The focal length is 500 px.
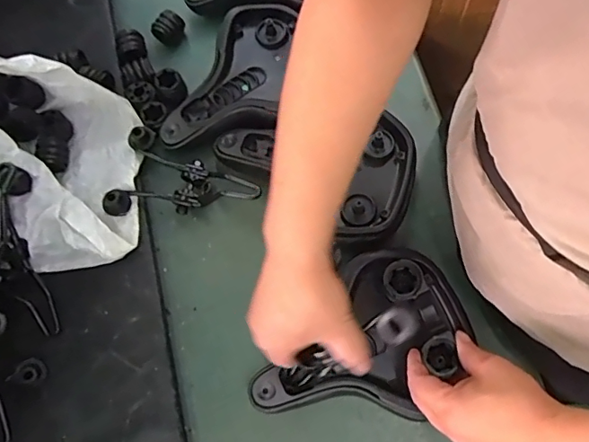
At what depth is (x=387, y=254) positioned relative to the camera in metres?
0.564

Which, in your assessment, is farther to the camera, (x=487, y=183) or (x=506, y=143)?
(x=487, y=183)

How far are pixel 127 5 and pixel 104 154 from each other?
26.0 cm

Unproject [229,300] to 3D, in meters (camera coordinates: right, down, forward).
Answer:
(-0.081, 0.100, 0.633)

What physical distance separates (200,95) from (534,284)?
1.540 feet

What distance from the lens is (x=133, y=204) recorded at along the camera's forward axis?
0.654 meters

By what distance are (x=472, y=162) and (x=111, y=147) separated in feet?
1.552

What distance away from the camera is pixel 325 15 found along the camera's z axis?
334 millimetres

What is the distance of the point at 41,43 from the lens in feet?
2.458

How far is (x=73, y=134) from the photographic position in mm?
683

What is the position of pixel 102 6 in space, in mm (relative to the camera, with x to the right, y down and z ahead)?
(-284, -319, 765)

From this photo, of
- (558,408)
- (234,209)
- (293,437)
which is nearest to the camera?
(558,408)

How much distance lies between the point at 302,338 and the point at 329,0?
26.6cm

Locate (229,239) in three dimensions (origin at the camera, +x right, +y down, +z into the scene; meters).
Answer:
(-0.083, 0.024, 0.650)

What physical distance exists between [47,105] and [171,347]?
0.368 metres

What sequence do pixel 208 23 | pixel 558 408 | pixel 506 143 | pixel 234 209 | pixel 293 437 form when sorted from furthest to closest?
pixel 208 23 > pixel 234 209 > pixel 293 437 > pixel 558 408 > pixel 506 143

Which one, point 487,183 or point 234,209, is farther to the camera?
point 234,209

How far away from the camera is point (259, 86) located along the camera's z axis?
2.165ft

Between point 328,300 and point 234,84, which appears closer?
point 328,300

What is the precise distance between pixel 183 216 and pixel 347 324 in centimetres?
32.0

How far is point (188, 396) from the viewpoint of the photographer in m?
0.597

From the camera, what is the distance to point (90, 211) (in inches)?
25.25

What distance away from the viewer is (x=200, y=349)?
0.615 metres
